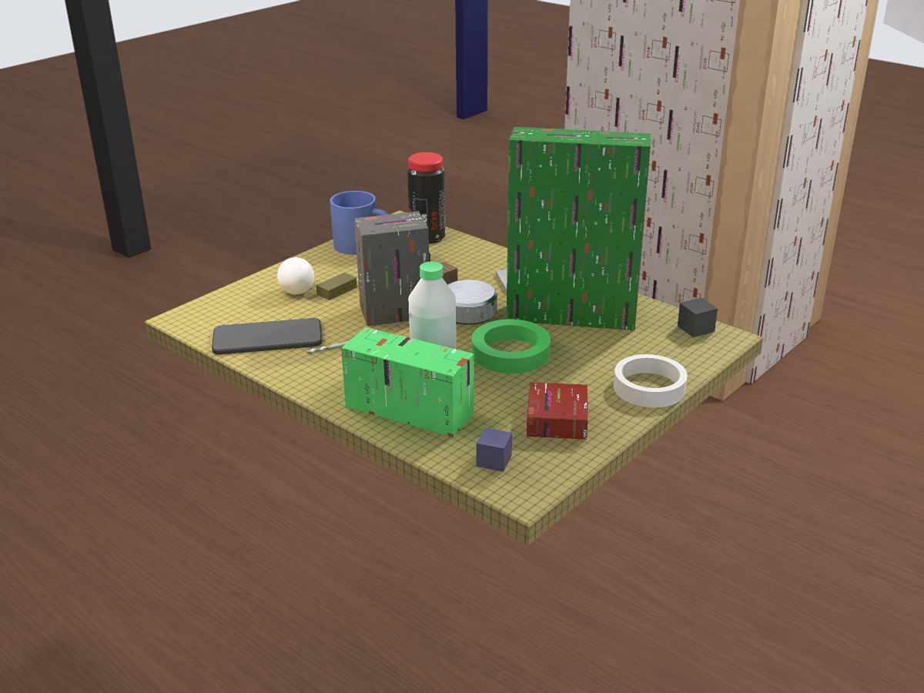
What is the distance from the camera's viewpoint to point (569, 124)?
113.04 inches

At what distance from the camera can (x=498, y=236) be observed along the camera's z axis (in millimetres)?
3649

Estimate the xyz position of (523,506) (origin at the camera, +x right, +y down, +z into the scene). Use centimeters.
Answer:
(6.9, 18.0, 119.5)

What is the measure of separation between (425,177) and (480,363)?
1.379 feet

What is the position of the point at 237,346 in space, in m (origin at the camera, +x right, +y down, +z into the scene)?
(-0.316, 0.001, 1.492)

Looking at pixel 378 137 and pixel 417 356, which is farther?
pixel 378 137

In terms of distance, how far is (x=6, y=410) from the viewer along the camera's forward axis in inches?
107.63

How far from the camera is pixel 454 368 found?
50.42 inches

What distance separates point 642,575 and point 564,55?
402.7 cm

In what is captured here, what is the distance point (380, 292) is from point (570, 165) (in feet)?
1.08

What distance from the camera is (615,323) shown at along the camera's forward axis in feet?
5.05

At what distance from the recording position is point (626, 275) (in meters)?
1.50

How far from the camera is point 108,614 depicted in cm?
210.1

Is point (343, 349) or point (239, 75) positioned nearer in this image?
point (343, 349)

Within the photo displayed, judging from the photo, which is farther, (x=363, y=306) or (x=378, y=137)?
(x=378, y=137)

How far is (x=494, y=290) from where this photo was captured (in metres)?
1.58

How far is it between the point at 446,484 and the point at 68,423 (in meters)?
1.75
